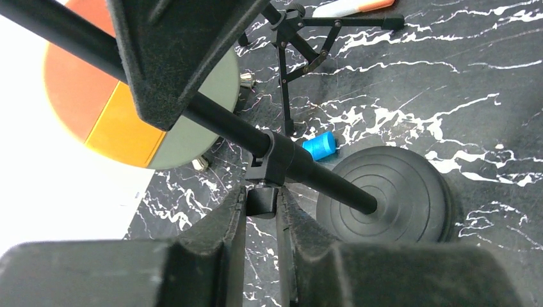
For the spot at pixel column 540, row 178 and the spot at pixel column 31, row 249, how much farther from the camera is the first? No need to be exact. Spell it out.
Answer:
Six inches
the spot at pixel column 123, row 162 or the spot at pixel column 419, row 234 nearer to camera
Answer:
The spot at pixel column 419, row 234
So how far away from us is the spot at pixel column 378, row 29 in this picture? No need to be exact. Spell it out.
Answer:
Twelve inches
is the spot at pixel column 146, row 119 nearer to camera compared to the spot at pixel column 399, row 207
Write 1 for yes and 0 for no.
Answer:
1
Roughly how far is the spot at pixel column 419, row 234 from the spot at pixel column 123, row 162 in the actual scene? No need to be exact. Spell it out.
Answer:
Thirteen inches
